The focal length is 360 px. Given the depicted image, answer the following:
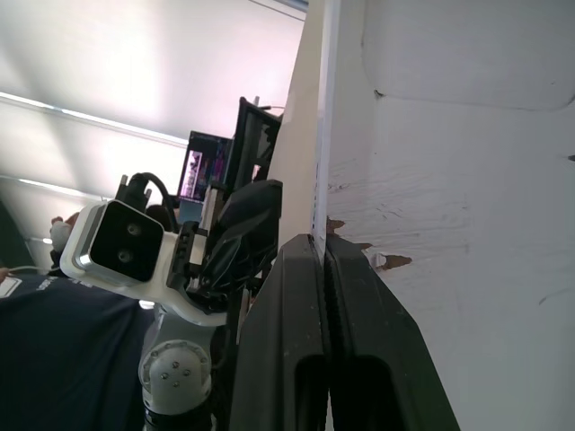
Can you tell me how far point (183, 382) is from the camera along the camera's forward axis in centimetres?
27.7

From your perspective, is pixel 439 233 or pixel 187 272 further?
pixel 187 272

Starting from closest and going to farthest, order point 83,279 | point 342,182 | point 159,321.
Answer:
point 342,182 → point 83,279 → point 159,321

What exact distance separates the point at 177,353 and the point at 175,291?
0.283 feet

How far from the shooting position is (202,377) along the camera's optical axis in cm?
28.0

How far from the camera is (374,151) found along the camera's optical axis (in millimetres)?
127

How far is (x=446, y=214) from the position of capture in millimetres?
125

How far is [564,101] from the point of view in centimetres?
14.4

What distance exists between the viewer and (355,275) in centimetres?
7.3

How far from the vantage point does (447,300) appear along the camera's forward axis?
0.121 m

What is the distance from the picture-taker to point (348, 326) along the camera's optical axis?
0.062 m

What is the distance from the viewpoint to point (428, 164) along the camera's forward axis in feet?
0.421

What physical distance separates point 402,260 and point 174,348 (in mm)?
217

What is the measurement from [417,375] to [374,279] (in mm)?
20

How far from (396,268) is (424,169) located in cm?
3.8

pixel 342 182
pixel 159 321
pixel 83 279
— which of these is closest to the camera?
pixel 342 182

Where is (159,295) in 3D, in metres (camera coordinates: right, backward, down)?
(-0.073, -0.210, 0.048)

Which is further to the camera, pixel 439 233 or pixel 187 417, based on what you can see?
pixel 187 417

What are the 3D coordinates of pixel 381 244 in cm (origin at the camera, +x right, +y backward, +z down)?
(3.3, -11.8, 1.0)

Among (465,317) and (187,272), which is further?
(187,272)

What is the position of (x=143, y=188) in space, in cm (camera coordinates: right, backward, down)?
(-9.4, -23.8, -1.8)

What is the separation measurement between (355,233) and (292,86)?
29.45 inches

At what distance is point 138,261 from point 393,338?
0.177 meters
